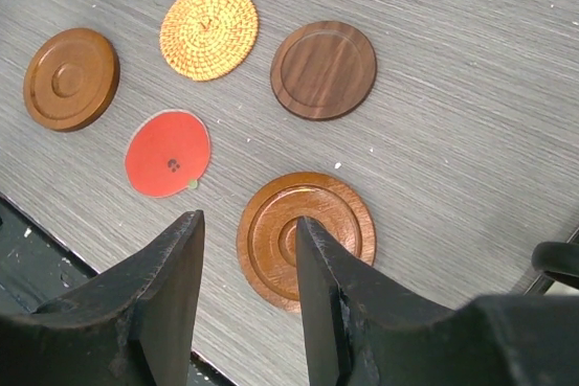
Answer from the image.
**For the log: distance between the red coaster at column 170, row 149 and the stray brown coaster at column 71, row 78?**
0.140 meters

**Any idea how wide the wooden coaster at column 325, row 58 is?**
0.088 meters

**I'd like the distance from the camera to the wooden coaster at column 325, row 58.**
0.384 meters

